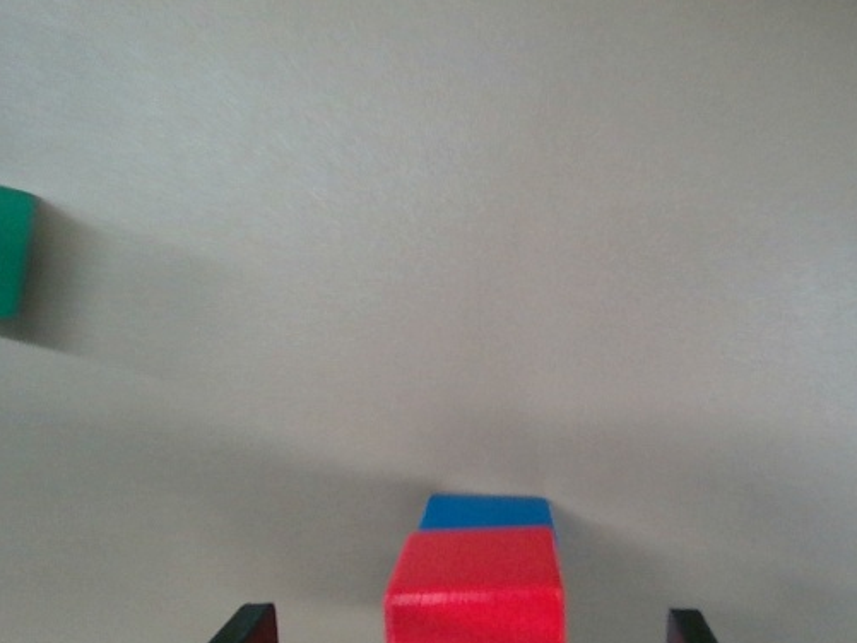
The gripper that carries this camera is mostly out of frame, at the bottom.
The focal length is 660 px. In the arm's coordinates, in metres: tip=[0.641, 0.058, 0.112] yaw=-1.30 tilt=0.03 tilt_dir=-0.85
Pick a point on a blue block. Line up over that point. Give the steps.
Blue block: at (447, 510)
Spot straight below the gripper: (482, 575)
Offset right in the picture ≈ -0.015 m
Offset up in the picture ≈ 0.002 m
Picture right, in the arm's axes = (cos(yaw), sin(yaw)) = (cos(-1.30), sin(-1.30)) = (0.267, -0.964)
Picture up, in the arm's axes = (-sin(yaw), cos(yaw)) = (0.964, 0.267)
Move = offset right × picture right + offset up × picture up = -0.015 × (0.267, -0.964) + 0.002 × (0.964, 0.267) = (-0.002, 0.015) m
Target = tip + move = (0.641, 0.058) + (-0.002, 0.015) = (0.639, 0.073) m
Distance to move = √((-0.002)² + 0.015²) = 0.015 m
Lined up before moving (within 0.02 m)? 0.015 < 0.02, so yes
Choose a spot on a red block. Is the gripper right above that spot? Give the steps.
Red block: at (474, 595)
Spot straight below the gripper: (482, 575)
Offset right in the picture ≈ -0.001 m
Offset up in the picture ≈ -0.002 m
Picture right, in the arm's axes = (cos(yaw), sin(yaw)) = (cos(-1.30), sin(-1.30)) = (0.267, -0.964)
Picture up, in the arm's axes = (-sin(yaw), cos(yaw)) = (0.964, 0.267)
Move = offset right × picture right + offset up × picture up = -0.001 × (0.267, -0.964) + (-0.002) × (0.964, 0.267) = (-0.002, 0.000) m
Target = tip + move = (0.641, 0.058) + (-0.002, 0.000) = (0.639, 0.058) m
Distance to move = √((-0.002)² + 0.000²) = 0.002 m
Lined up (within 0.02 m)? 0.002 < 0.02, so yes
